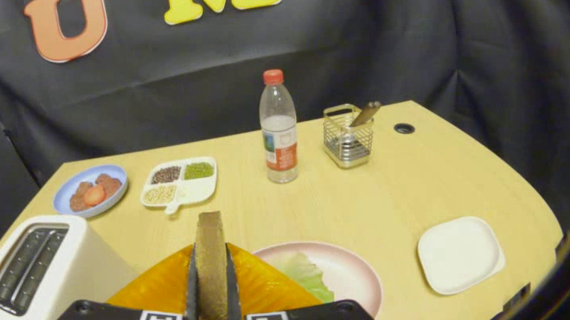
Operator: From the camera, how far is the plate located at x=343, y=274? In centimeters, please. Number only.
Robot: 30.6
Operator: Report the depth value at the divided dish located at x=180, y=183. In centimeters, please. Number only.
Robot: 51.1
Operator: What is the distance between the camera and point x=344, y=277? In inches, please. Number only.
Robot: 11.9
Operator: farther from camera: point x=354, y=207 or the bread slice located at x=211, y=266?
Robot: point x=354, y=207
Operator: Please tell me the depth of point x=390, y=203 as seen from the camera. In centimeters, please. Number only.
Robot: 43.3
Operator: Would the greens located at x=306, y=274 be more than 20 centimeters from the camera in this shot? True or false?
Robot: True.
